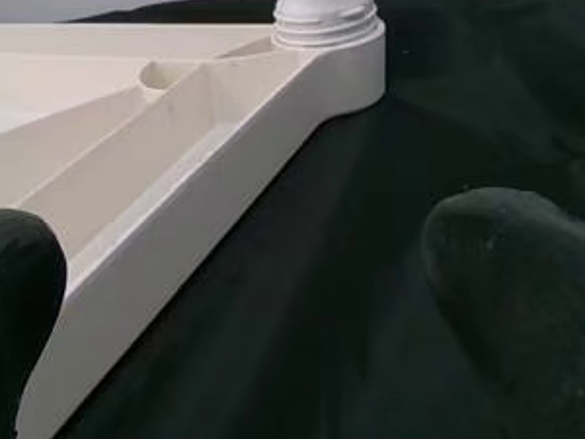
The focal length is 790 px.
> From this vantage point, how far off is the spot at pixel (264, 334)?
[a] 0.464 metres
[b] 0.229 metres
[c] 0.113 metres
[b] 0.229 metres
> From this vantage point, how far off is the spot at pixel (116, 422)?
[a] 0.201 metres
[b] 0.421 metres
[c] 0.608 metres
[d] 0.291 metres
[a] 0.201 metres
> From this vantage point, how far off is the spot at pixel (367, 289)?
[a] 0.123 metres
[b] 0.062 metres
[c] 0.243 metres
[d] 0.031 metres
[c] 0.243 metres
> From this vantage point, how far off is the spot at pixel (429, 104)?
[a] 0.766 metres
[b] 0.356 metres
[b] 0.356 metres
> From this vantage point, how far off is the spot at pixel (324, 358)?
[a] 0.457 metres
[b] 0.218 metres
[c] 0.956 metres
[b] 0.218 metres
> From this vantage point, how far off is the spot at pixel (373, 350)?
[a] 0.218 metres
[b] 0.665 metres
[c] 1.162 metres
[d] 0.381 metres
[a] 0.218 metres
